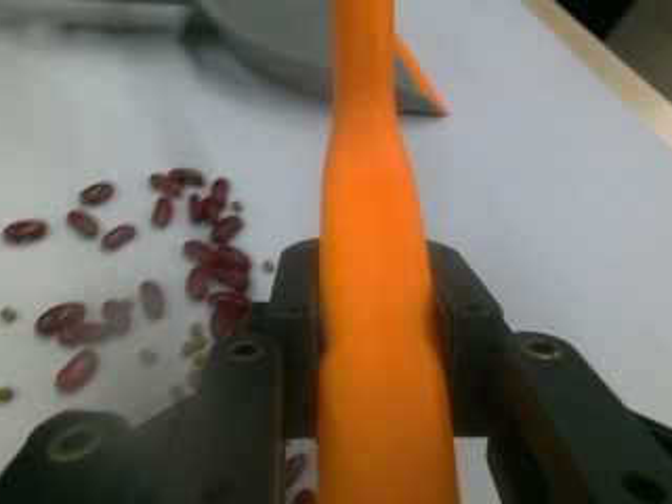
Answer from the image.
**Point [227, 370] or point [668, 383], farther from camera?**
point [668, 383]

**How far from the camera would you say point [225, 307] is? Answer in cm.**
17.3

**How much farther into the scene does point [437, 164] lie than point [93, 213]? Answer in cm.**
6.9

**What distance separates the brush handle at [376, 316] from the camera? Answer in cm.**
8.2

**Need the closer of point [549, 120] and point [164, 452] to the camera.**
point [164, 452]

